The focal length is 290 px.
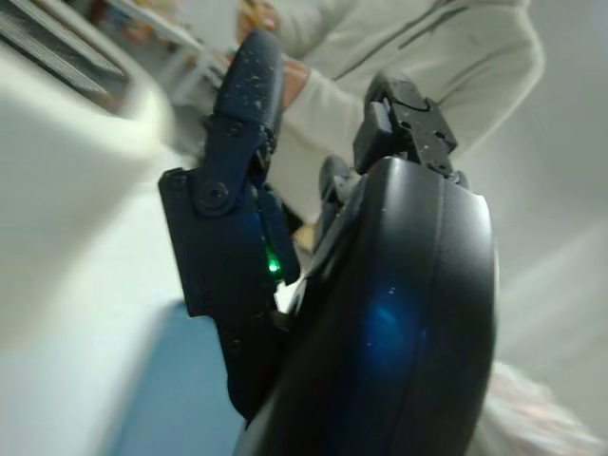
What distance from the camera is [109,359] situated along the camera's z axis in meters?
0.20

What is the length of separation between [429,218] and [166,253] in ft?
1.03

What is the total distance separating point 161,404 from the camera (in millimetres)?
207

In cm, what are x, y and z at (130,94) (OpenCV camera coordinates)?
(-8.9, -7.0, 15.5)

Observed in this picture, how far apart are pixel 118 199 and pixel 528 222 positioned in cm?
378.6

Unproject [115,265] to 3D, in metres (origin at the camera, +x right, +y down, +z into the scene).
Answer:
(-0.163, 0.039, 0.260)

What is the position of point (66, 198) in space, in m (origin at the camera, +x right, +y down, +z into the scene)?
(-0.088, -0.010, 0.111)

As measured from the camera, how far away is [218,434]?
0.23 m

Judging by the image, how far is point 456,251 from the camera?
0.07 meters

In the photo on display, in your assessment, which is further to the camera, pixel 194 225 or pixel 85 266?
pixel 85 266

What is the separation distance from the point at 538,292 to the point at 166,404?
3922 millimetres

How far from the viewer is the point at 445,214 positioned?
0.235ft

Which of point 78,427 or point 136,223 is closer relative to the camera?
point 78,427

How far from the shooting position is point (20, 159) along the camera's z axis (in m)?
0.09

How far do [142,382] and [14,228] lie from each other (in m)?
0.15

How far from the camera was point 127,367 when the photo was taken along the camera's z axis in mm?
208

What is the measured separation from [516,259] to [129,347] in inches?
150.20

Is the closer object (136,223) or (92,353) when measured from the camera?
(92,353)

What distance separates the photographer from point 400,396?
0.05m

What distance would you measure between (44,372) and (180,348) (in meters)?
0.10

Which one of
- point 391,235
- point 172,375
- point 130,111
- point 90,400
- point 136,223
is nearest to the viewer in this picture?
point 391,235

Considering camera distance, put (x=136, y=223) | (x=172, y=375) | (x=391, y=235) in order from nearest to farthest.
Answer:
1. (x=391, y=235)
2. (x=172, y=375)
3. (x=136, y=223)

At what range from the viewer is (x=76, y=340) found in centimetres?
19.3
